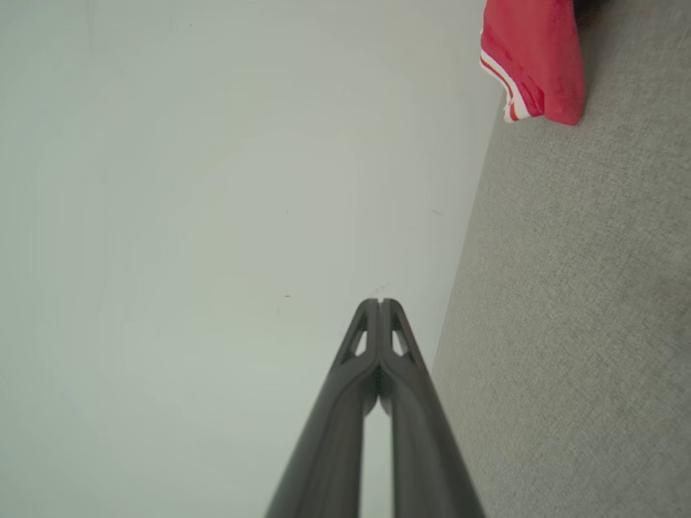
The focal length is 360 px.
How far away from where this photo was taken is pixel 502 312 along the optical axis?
31.3cm

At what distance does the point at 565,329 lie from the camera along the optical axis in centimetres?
20.3

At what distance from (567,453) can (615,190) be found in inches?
6.05

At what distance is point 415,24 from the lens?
1.629ft

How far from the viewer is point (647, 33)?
0.532 feet

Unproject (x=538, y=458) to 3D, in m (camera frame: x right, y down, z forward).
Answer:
(0.132, 0.138, 0.221)

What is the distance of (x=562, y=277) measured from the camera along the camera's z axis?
211mm

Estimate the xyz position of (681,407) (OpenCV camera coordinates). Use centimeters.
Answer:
(13.3, 5.8, 12.0)

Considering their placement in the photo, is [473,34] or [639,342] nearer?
[639,342]

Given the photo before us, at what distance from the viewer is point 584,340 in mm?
183

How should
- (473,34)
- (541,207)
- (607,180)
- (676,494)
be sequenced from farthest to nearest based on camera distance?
(473,34) > (541,207) > (607,180) > (676,494)

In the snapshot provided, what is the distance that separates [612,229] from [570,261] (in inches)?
1.56

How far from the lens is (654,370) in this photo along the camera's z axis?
13.4cm

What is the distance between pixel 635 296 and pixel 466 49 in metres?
0.47

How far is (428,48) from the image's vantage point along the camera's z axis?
19.94 inches

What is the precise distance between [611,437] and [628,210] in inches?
4.44

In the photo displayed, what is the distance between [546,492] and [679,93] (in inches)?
9.31

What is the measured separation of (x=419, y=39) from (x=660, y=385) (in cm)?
51.6

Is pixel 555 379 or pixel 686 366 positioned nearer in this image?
pixel 686 366

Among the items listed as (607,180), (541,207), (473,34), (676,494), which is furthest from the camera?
(473,34)

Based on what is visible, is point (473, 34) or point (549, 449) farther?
point (473, 34)

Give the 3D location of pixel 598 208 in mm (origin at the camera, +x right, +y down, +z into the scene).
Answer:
(137, -28, 181)

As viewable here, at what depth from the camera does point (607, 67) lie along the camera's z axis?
188mm
